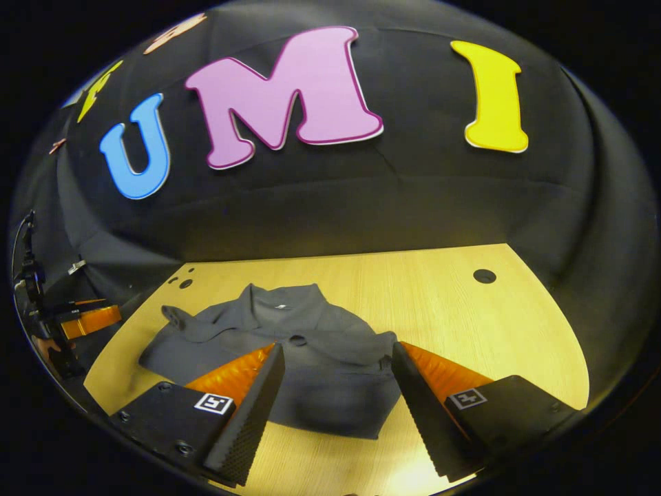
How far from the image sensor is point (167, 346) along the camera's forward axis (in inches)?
13.03

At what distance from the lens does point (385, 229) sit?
495 mm

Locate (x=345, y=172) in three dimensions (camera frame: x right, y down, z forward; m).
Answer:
(0.029, -0.162, 0.397)

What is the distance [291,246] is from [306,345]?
31.2cm

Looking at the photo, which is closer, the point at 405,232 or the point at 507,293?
the point at 507,293

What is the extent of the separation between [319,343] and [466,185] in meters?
0.440

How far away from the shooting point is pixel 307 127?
333mm

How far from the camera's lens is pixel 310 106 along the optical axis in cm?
30.5

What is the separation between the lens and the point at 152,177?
404 millimetres

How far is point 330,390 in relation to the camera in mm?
237

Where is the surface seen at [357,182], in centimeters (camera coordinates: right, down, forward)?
(5.2, -14.4, 41.0)

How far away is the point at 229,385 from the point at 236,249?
57.1cm

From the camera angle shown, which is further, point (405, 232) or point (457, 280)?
point (405, 232)

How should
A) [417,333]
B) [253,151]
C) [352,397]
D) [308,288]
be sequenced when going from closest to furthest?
[352,397] → [417,333] → [253,151] → [308,288]

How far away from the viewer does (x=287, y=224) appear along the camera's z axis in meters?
0.513

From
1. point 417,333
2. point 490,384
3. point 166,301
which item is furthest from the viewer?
point 166,301

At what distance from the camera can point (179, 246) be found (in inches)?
23.26

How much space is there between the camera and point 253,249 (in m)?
0.594

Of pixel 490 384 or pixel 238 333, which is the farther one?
pixel 238 333

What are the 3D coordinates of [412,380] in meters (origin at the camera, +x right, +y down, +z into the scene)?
(0.045, 0.083, 0.096)

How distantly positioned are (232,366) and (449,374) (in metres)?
0.122

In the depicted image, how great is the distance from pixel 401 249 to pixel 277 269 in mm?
331

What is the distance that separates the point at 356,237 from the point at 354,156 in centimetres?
22.1
